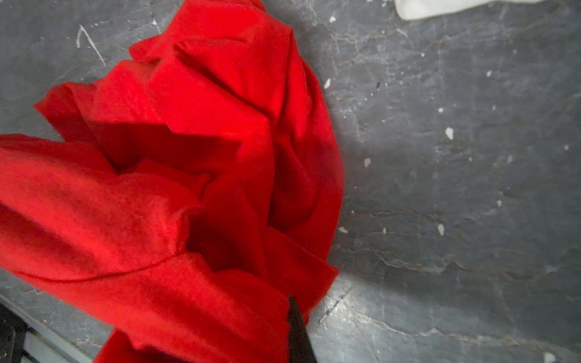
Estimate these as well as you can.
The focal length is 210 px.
(1) distance camera the spot at 156,127
A. 3.5 inches B. 1.9 inches C. 6.6 inches
Solution: C.
(2) please estimate depth for the spot at 136,84
A. 13.3 inches B. 6.3 inches
Solution: B.
(3) How much distance separates the camera from the spot at 495,239?
A. 5.2 inches B. 9.9 inches
Solution: A.
(4) Check if the spot at 118,49 is closer to camera than the spot at 226,133.
A. Yes B. No
Solution: B.
(5) Depth reading at the spot at 327,360?
A. 9.9 inches B. 3.8 inches C. 6.1 inches
Solution: C.
(6) Give me the depth of the spot at 452,113.
A. 5.5 inches B. 10.8 inches C. 2.8 inches
Solution: A.
(7) What's the 3D distance the spot at 156,127 to the spot at 136,84?
A. 2.0 inches B. 0.5 inches C. 0.8 inches D. 1.3 inches
Solution: D.
